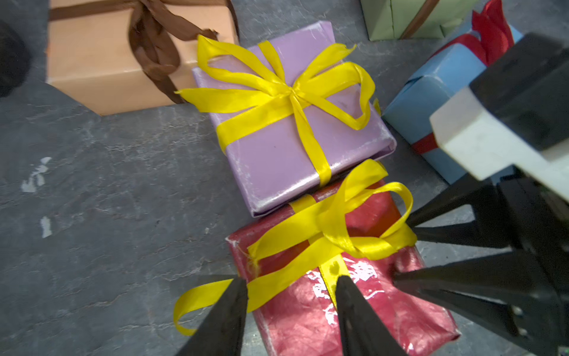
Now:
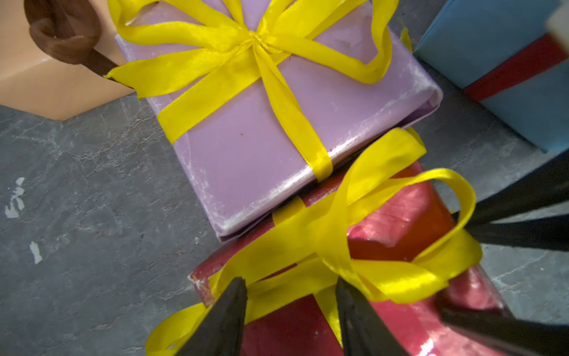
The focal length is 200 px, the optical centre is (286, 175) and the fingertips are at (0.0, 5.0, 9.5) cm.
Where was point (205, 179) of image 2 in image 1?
[248, 171]
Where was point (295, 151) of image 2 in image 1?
[310, 162]
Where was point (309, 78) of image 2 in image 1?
[321, 120]
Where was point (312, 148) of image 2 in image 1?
[320, 161]
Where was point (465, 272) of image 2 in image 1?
[407, 252]
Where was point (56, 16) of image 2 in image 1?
[145, 45]
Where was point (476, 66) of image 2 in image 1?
[419, 131]
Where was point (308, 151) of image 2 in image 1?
[318, 163]
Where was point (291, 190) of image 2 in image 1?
[304, 187]
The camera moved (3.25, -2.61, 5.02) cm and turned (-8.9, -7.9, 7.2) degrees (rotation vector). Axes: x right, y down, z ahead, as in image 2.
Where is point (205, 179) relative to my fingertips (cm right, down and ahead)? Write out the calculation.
Same point in image 1: (248, 171)
Lens distortion: small
With the camera's turn undone = (248, 171) rotated by (8.9, 7.9, -7.2) degrees = (274, 143)
Disparity in x = 274 - 205 = 69 px
Pixels from centre = 274 - 286 = -12 px
Depth = (focal length * move right - pixels from centre * move ahead) / disparity = (200 * 3.25 - (-12) * 5.02) / 69 = (650 - (-60.24)) / 69 = 710.24 / 69 = 10.3 cm
Right of the camera = (x - centre x) * depth / focal length = (205 - 286) * 10.3 / 200 = -4.2 cm
Down from the camera = (y - centre y) * depth / focal length = (179 - 175) * 10.3 / 200 = 0.2 cm
Offset = (right, down, depth) - fingertips = (-4.2, 0.2, 10.3) - (0.0, 5.0, 9.5) = (-4.2, -4.8, 0.8) cm
Between the fingers? no
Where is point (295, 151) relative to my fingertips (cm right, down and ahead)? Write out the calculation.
Same point in image 1: (310, 162)
Lens distortion: small
With the camera's turn undone = (310, 162) rotated by (8.9, 7.9, -7.2) degrees = (336, 125)
Disparity in x = 336 - 295 = 41 px
Pixels from centre = 336 - 286 = 50 px
Depth = (focal length * move right - pixels from centre * move ahead) / disparity = (200 * 3.25 - 50 * 5.02) / 41 = (650 - 251) / 41 = 399 / 41 = 9.7 cm
Right of the camera = (x - centre x) * depth / focal length = (295 - 286) * 9.7 / 200 = 0.4 cm
Down from the camera = (y - centre y) * depth / focal length = (151 - 175) * 9.7 / 200 = -1.2 cm
Offset = (right, down, depth) - fingertips = (0.4, -1.2, 9.7) - (0.0, 5.0, 9.5) = (0.4, -6.2, 0.2) cm
Between the fingers? no
